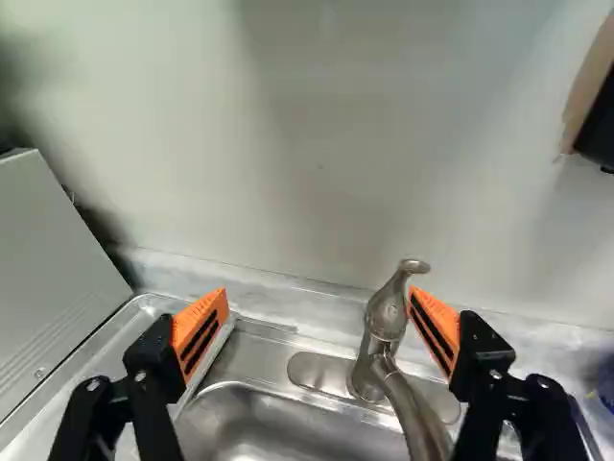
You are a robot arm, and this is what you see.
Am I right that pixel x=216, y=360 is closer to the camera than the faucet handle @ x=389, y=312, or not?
Nope
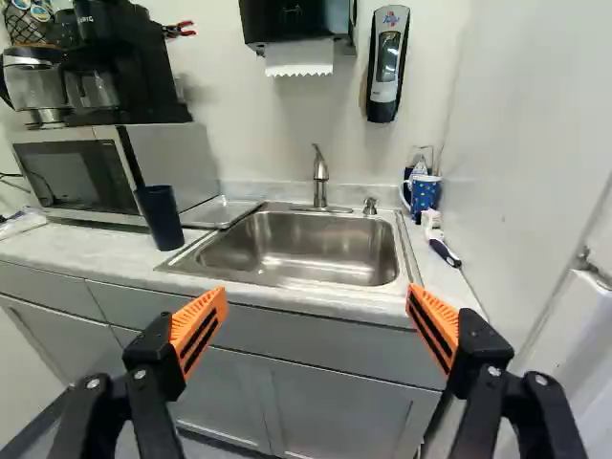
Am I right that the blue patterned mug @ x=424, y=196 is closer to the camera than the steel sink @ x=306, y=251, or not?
Yep
